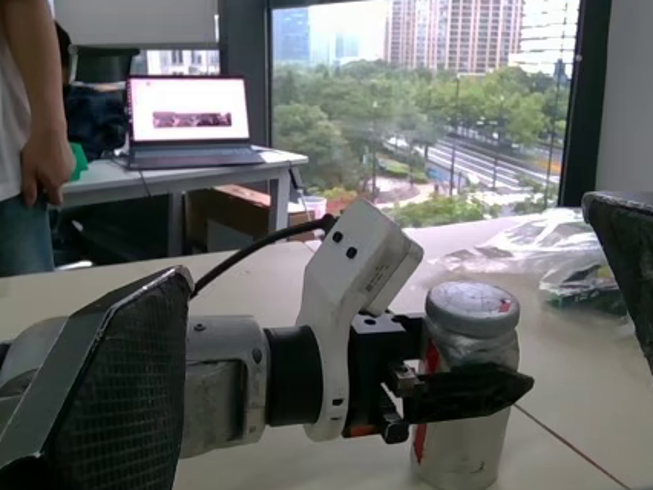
point-to-point distance the jar seen at column 465, row 449–the laptop seen at column 189, row 114: 118 centimetres
viewer distance to the laptop seen at column 189, row 114: 137 centimetres
the jar seen at column 465, row 449 depth (from camera): 34 centimetres
less depth (pixel column 138, row 137 vs pixel column 469, row 401): Pixel column 469, row 401
depth of pixel column 293, row 403: 28 centimetres
pixel column 25, row 175 z-depth: 95 centimetres
lens-to-pixel column 43, row 114 distance: 94 centimetres
